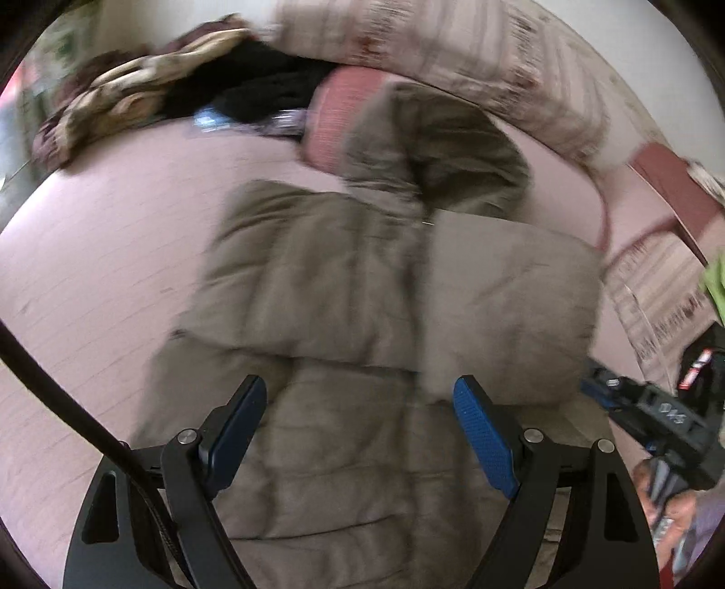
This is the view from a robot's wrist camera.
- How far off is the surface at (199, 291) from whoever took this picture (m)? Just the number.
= 0.192
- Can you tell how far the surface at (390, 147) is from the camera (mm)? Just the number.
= 322
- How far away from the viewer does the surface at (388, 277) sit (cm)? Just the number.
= 24.4
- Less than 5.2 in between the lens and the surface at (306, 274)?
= Nope
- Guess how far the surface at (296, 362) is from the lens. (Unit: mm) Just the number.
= 203
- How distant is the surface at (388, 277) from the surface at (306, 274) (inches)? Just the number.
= 2.8
